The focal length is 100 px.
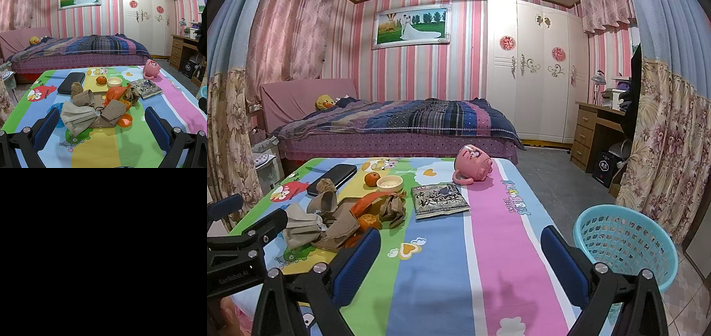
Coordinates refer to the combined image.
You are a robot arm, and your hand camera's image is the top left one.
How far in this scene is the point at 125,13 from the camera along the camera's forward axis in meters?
2.028

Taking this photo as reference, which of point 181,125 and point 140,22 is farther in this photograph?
point 140,22

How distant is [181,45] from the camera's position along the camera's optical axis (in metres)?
1.564

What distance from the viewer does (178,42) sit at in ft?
5.319

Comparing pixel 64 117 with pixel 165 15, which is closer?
pixel 64 117

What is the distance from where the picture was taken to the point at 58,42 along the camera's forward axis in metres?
1.829

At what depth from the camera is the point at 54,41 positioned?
7.225 feet

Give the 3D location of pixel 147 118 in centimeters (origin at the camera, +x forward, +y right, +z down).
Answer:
(10.4, 4.8, 3.9)

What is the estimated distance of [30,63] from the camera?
46.39 inches

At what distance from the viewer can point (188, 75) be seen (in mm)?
1501

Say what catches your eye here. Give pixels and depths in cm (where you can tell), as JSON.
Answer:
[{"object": "orange plastic bag", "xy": [115, 94], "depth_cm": 29.7}, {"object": "black case", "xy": [71, 81]}, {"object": "white lid", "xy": [114, 81], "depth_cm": 42.7}, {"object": "twisted brown wrapper", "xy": [131, 95], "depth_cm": 30.8}]

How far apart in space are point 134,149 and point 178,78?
1.832m

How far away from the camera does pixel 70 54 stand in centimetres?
115.4

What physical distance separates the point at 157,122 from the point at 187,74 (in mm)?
2161

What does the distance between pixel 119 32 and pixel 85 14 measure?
1149 millimetres

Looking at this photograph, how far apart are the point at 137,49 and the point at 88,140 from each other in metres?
1.143

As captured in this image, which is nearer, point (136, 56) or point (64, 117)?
point (64, 117)

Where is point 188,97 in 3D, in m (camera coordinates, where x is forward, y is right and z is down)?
(0.312, 0.337, 0.057)
